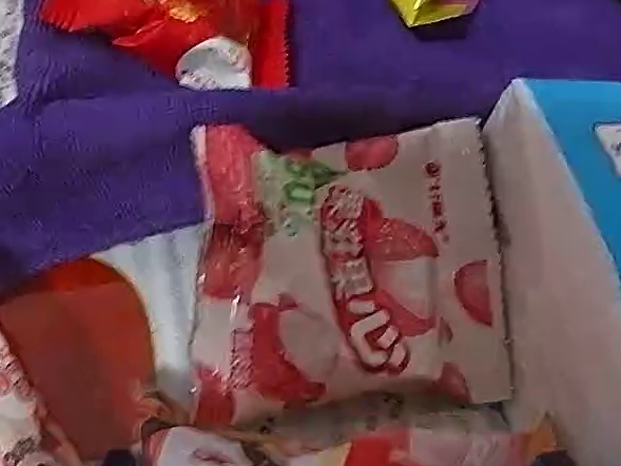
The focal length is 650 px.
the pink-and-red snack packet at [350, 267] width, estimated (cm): 7.0
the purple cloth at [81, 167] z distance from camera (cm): 13.3
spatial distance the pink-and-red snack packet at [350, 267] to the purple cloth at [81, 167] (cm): 6.4
